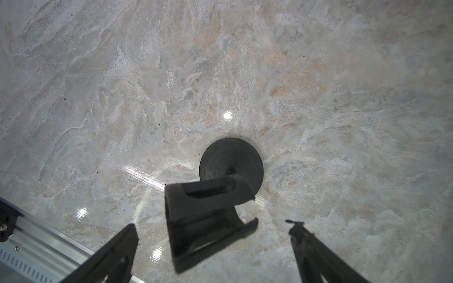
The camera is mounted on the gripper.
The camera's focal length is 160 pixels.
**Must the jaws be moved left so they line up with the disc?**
no

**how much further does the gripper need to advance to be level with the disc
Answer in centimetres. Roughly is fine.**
18 centimeters

